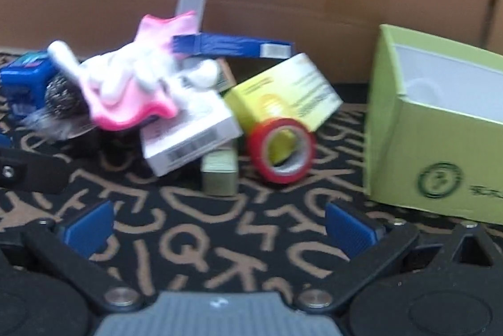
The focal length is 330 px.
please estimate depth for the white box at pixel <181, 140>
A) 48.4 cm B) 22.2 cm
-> B) 22.2 cm
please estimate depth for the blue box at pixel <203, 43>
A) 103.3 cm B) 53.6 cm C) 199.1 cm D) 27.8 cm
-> D) 27.8 cm
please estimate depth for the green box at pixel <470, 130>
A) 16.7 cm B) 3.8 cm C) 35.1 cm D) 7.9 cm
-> A) 16.7 cm
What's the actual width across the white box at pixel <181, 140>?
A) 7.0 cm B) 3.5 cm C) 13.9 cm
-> B) 3.5 cm
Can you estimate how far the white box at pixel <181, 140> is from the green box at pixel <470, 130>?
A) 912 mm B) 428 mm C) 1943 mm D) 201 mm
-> D) 201 mm
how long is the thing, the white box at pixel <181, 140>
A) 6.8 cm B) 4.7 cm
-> A) 6.8 cm
